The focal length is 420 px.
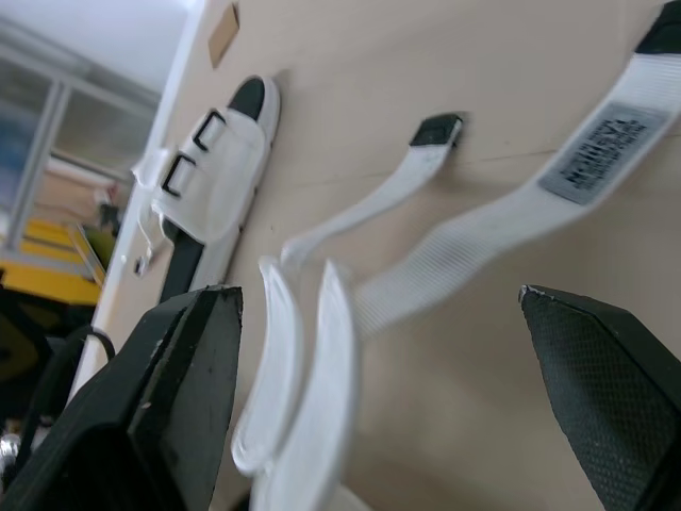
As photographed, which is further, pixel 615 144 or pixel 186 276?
pixel 186 276

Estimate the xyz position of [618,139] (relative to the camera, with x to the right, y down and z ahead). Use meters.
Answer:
(0.091, -0.039, 0.136)

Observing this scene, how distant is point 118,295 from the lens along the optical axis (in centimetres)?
60.9

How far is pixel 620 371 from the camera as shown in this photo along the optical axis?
6.7cm

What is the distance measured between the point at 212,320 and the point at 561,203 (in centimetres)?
12.1

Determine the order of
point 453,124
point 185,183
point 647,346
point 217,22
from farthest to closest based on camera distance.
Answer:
point 217,22 → point 185,183 → point 453,124 → point 647,346

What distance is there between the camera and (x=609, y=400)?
69 mm

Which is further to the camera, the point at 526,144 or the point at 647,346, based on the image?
the point at 526,144

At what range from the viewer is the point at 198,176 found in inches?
12.62

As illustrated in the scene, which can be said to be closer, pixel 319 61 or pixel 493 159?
pixel 493 159

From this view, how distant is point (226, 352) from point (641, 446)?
0.242 feet

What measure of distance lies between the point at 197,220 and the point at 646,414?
1.033 feet

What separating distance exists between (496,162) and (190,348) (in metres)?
0.149

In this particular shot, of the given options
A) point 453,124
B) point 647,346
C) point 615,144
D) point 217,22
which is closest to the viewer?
point 647,346

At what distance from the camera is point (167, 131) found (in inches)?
25.79

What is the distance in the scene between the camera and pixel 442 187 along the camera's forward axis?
0.624 ft

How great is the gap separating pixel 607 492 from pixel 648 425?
1.9 centimetres

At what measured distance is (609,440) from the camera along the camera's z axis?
7.0 centimetres

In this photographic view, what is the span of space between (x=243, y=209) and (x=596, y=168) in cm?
26.5

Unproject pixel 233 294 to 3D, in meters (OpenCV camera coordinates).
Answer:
(-0.025, 0.009, 0.097)

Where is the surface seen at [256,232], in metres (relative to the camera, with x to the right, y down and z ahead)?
(-0.070, -0.020, 0.339)

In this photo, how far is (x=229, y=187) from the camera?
0.336 m

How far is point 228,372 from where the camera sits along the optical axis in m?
0.087
